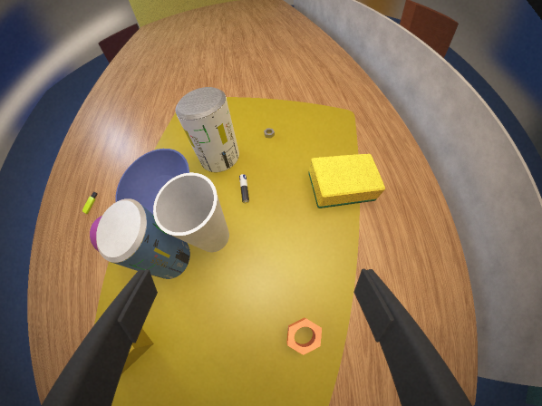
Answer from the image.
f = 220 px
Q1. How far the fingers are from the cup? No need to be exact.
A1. 185 mm away.

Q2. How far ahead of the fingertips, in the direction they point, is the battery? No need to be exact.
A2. Something like 219 mm.

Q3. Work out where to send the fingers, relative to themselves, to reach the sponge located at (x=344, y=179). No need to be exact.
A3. The sponge located at (x=344, y=179) is 119 mm right, 2 mm up and 188 mm forward.

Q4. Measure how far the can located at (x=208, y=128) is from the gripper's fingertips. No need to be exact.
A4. Something like 210 mm.

